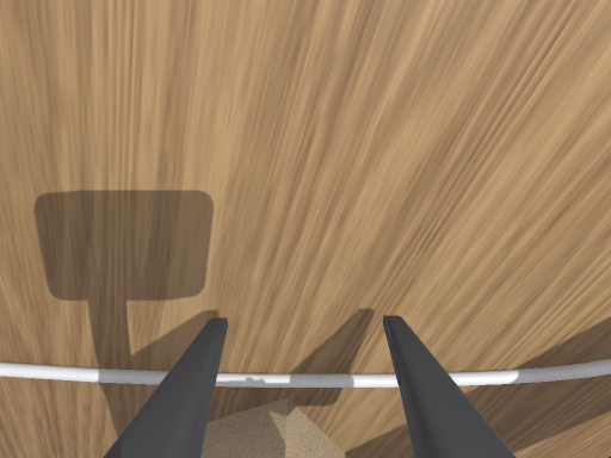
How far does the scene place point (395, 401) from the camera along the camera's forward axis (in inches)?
8.27

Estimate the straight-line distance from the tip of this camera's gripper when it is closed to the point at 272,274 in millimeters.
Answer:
24

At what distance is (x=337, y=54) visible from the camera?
10.5 centimetres

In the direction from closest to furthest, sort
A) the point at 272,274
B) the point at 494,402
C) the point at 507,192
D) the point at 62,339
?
the point at 507,192
the point at 272,274
the point at 62,339
the point at 494,402

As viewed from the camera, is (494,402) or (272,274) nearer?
(272,274)

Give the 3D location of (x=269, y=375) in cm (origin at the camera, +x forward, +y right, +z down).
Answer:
(19.2, -2.0, 7.9)

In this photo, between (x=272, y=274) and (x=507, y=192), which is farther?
(x=272, y=274)

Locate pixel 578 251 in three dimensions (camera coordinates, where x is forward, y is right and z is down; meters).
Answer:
(0.146, 0.111, 0.009)

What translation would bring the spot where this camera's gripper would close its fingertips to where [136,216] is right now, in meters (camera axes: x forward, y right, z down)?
(-0.010, -0.065, -0.042)

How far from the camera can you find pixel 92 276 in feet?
0.508

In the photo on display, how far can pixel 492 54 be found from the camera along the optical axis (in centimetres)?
10.5

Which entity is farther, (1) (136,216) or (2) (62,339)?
(2) (62,339)

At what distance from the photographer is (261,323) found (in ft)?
0.564

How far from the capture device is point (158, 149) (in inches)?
4.79

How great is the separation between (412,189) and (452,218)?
2.2 centimetres

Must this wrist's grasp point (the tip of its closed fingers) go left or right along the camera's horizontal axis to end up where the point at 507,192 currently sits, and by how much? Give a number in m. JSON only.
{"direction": "right", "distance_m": 0.074}

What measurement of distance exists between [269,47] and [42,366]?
19.8 centimetres

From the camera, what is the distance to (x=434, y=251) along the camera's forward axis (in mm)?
146

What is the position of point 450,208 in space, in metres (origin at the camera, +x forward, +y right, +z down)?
(0.135, 0.055, -0.008)

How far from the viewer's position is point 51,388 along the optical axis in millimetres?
204

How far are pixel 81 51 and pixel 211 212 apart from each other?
63mm

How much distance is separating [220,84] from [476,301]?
140 mm

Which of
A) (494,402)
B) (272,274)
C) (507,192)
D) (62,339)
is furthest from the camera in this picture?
(494,402)

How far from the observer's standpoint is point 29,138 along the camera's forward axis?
12.0 centimetres

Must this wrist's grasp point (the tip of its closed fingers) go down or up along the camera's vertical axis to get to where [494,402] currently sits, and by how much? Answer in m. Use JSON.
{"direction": "down", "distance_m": 0.065}

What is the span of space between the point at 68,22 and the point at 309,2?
6.8 centimetres

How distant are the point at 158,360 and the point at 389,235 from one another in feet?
0.453
